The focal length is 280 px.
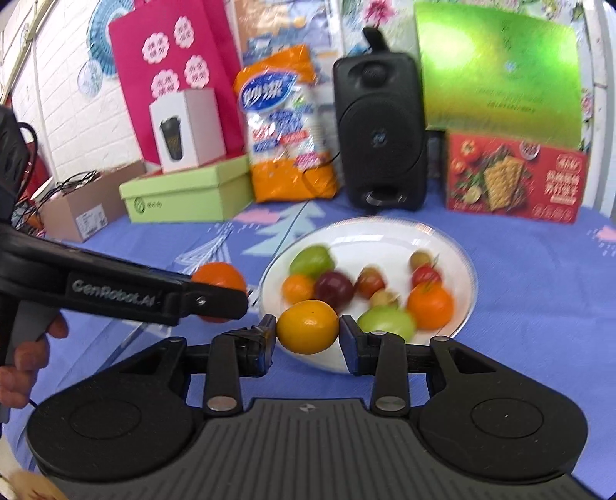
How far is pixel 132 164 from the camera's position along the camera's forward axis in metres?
0.614

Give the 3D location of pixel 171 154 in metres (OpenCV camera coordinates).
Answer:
(-0.252, -0.176, 0.468)

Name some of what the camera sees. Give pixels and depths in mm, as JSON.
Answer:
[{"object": "yellow citrus", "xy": [308, 326], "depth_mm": 127}]

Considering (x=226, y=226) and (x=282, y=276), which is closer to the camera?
(x=282, y=276)

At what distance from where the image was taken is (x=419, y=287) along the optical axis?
0.219 metres

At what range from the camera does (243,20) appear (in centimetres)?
40.4

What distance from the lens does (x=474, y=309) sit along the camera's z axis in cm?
22.7

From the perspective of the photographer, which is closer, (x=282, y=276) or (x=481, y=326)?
(x=481, y=326)

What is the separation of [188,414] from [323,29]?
530mm

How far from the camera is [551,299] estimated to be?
0.678 ft

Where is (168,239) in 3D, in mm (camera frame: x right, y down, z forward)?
(-230, -17, 434)

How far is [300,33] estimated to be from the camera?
0.396 meters

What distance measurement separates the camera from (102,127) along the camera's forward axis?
63.6 centimetres

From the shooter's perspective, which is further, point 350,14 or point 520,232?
point 350,14

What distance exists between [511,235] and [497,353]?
184mm

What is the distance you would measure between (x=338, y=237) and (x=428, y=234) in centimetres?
10.4

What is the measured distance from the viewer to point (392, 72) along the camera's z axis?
11.97 inches

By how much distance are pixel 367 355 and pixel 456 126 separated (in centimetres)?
38.5
